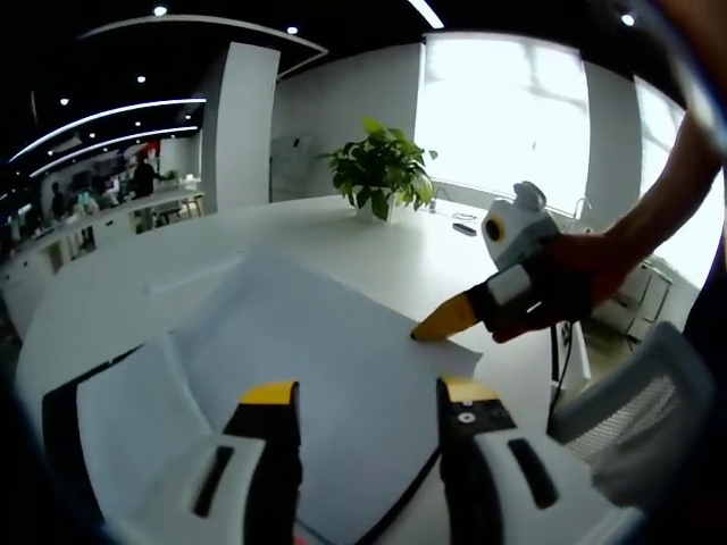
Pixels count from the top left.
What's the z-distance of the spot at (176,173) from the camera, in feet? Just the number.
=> 11.2
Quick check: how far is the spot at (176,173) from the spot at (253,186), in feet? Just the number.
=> 9.4
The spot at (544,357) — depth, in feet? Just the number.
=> 0.8
